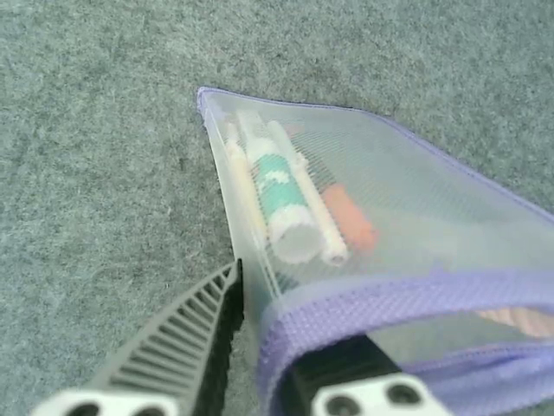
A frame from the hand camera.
Quick check: how far is the spot at 172,157 from the spot at 174,239 (cm)?
5.4 cm
What's the z-distance of the spot at 196,42 from the camera (cm)?
26.6 cm
How do the spot at 174,239 and the spot at 470,96 compare, which is closer to the camera?
the spot at 174,239
Estimate depth: the spot at 550,165. Use cm.
36.6 cm
Does the gap between the lens and the spot at 204,236 exceed 50 cm? Answer yes or no.
no
How far off is the spot at 142,246 from whoever took this picture (cm)?
25.2 cm
Compute the depth of the spot at 172,157 in camera coordinates. Use cm.
25.9 cm
Estimate the true distance between the spot at 470,96 and the spot at 204,236. Use cm.
25.5 cm
